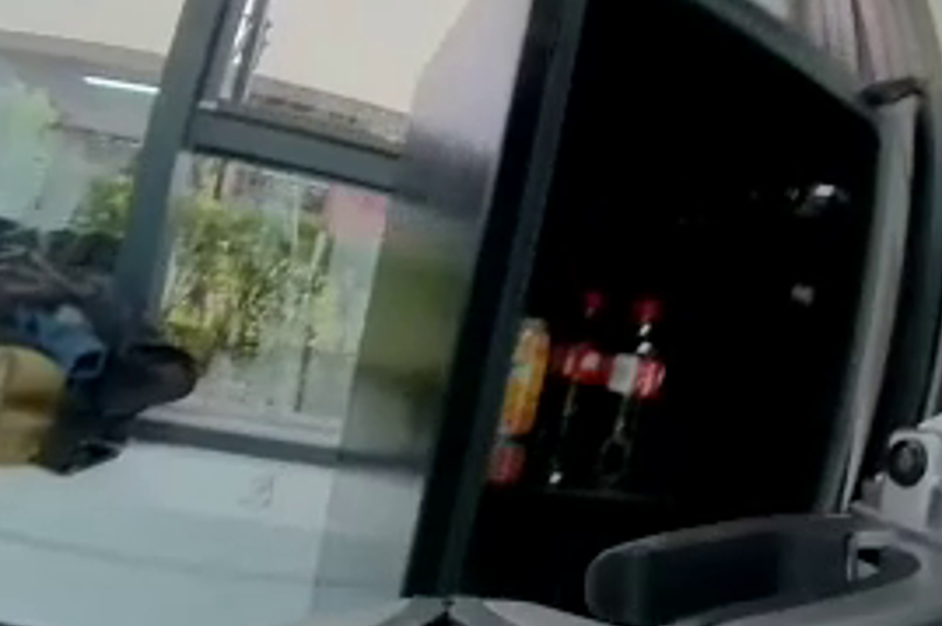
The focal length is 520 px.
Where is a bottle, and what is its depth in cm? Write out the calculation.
Pixel: (576, 361)
Edges: (556, 488), (590, 292)
Apparent size = sqrt((590 - 556)**2 + (488 - 292)**2) = 199 px
Actual size ~ 21.2 cm
Distance from the camera = focal length * actual size / apparent size = 520 * 21.2 / 199 = 55.4 cm
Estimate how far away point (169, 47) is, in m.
0.87
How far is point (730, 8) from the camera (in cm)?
30.3
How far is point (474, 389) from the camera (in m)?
0.29
